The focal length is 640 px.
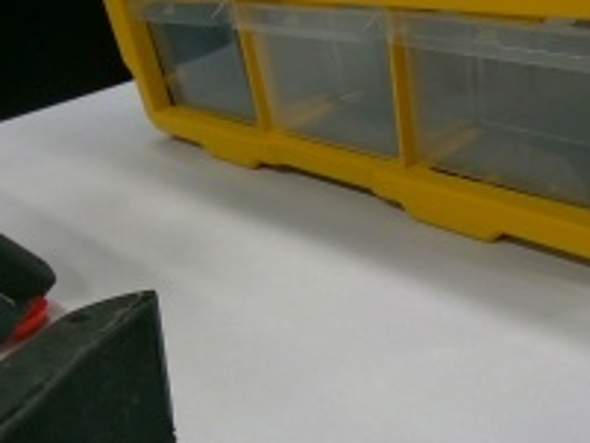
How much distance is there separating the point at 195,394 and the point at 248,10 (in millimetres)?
229

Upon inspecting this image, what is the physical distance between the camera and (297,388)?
24.0cm

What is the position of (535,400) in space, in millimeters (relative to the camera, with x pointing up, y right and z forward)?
(-62, 83, 207)

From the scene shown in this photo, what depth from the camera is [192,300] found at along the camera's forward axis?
0.310m

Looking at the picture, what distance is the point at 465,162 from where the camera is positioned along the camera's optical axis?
1.032 feet

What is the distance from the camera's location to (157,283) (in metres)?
0.332

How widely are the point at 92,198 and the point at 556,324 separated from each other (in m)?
0.317

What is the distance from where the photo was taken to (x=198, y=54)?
1.521ft

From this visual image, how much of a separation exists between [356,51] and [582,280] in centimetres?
16.8

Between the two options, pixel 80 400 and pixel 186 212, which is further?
pixel 186 212

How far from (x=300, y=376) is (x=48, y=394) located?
17.8cm

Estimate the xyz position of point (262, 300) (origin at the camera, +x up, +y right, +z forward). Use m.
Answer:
(-0.037, -0.014, 0.298)

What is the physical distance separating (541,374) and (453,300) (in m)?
0.058

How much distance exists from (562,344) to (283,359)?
110 mm

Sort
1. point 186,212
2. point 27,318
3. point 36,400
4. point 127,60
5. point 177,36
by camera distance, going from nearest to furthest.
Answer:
1. point 36,400
2. point 27,318
3. point 186,212
4. point 177,36
5. point 127,60

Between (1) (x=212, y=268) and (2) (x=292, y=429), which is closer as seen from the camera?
(2) (x=292, y=429)

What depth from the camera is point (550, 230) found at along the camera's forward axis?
10.61 inches

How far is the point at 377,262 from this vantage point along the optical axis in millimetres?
308

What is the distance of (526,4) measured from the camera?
0.803 ft

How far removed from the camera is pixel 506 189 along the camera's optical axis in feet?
0.975

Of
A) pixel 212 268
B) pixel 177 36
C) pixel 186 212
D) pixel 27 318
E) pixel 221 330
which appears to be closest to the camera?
pixel 221 330

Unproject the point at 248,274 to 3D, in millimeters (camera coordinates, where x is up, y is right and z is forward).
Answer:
(-26, -22, 322)

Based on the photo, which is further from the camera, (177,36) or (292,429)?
(177,36)
